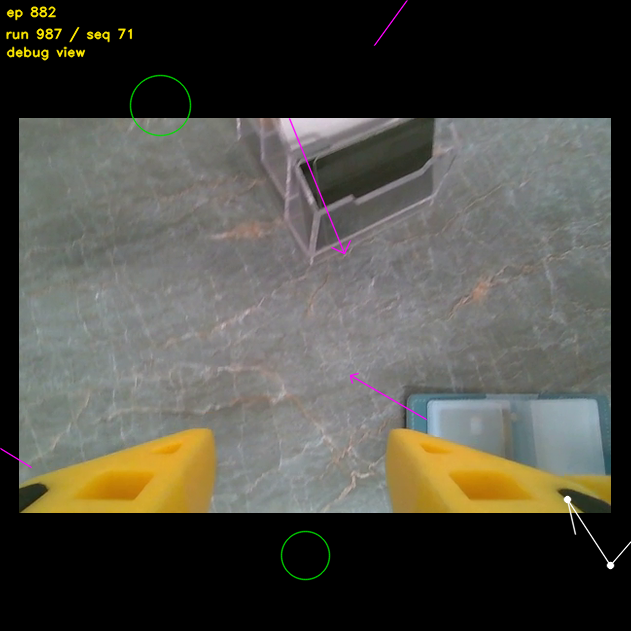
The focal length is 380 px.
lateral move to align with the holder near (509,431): right: 136 mm
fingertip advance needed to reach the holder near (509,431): 119 mm
